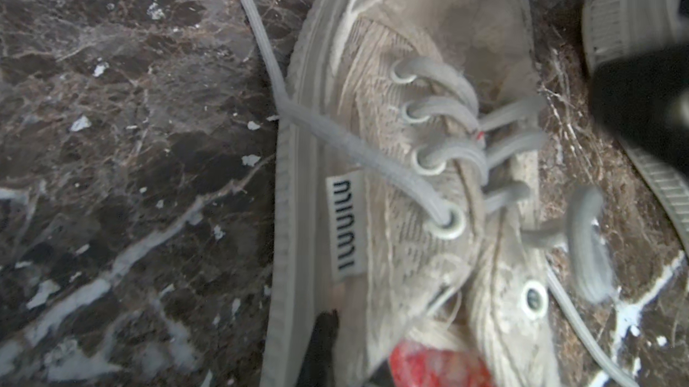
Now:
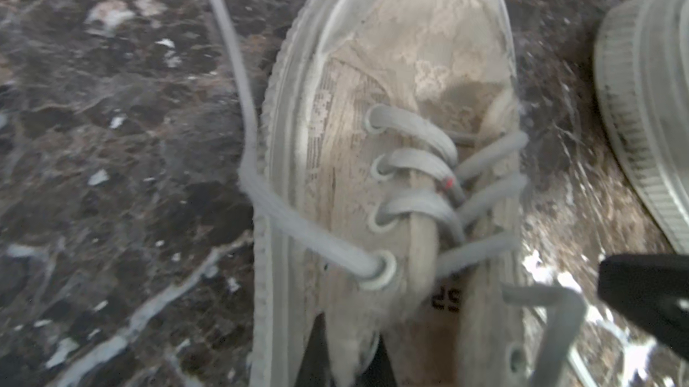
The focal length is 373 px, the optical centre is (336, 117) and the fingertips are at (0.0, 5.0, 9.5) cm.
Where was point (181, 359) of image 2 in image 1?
[165, 303]
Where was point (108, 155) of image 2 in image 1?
[90, 103]
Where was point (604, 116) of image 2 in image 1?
[593, 78]
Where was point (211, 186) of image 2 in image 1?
[195, 135]
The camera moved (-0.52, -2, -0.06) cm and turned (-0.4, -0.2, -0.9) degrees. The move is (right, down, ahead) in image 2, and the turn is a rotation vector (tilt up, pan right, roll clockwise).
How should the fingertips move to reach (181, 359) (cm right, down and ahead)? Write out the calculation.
In image 1: (165, 303)
Lens distortion: small
Corrected for the turn = (165, 303) rotated by (0.4, 0.2, 0.9) degrees = (164, 297)
Shift in y = 297 - 359 = -62 px
Pixels from centre = 297 - 117 = 180 px
Depth = (focal length × move down - pixels from centre × move ahead) / shift = (373 × (-2) - 180 × (-0.06)) / (-62) = (-746 - (-10.8)) / (-62) = -735.2 / (-62) = 11.9 cm
Right of the camera ≈ -4.9 cm
Down from the camera ≈ 7.3 cm
From the fingertips = (right, down, depth) - fingertips = (-4.9, 7.3, 11.9) - (0.0, 5.0, 9.5) = (-4.9, 2.3, 2.4) cm
Would closing now pinch that exact spot? no
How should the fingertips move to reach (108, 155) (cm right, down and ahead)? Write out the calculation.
In image 1: (90, 103)
Lens distortion: small
Corrected for the turn = (90, 103) rotated by (0.4, 0.2, 0.9) degrees = (92, 97)
Shift in y = 97 - 155 = -58 px
Pixels from centre = 97 - 117 = -20 px
Depth = (focal length × move down - pixels from centre × move ahead) / shift = (373 × (-2) - (-20) × (-0.06)) / (-58) = (-746 - 1.2) / (-58) = -747.2 / (-58) = 12.9 cm
Right of the camera = (x - centre x) × depth / focal length = (108 - 336) × 12.9 / 373 = -7.9 cm
Down from the camera = (y - centre y) × depth / focal length = (155 - 117) × 12.9 / 373 = 1.3 cm
From the fingertips = (right, down, depth) - fingertips = (-7.9, 1.3, 12.9) - (0.0, 5.0, 9.5) = (-7.9, -3.7, 3.4) cm
Would closing now pinch that exact spot? no
